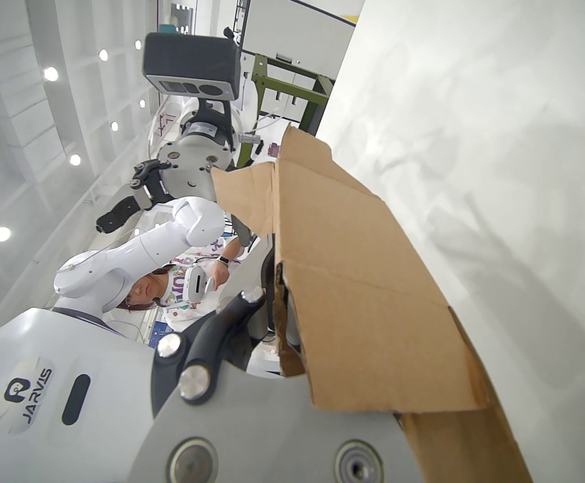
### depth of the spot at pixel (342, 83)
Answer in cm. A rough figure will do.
43

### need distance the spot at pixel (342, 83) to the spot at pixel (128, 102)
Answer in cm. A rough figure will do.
644

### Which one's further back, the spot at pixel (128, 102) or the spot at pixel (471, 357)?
spot at pixel (128, 102)

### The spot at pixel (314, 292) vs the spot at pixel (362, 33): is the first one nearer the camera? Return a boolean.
true

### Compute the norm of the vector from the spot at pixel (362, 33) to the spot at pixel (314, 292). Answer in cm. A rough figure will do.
50

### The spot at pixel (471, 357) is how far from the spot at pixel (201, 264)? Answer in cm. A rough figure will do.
100

